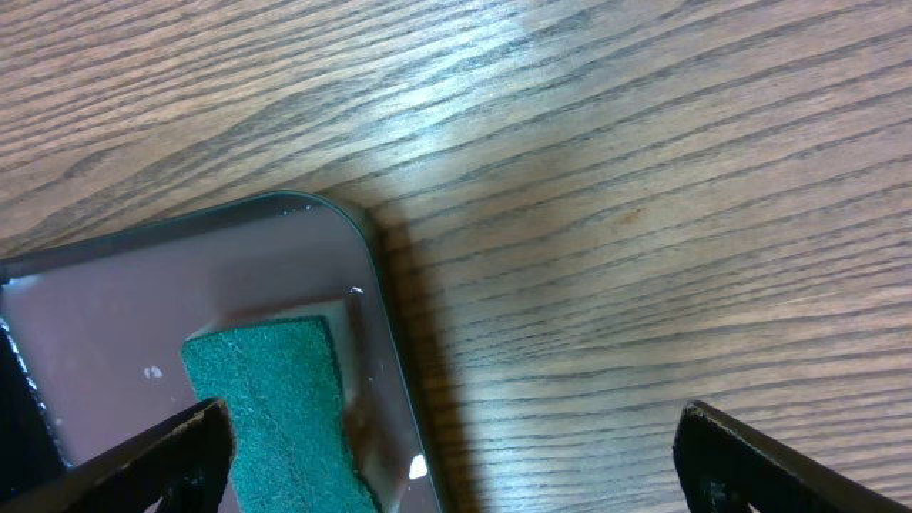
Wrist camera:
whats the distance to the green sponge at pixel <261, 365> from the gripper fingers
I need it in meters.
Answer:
0.092 m
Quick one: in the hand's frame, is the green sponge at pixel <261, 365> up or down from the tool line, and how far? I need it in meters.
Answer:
0.030 m down
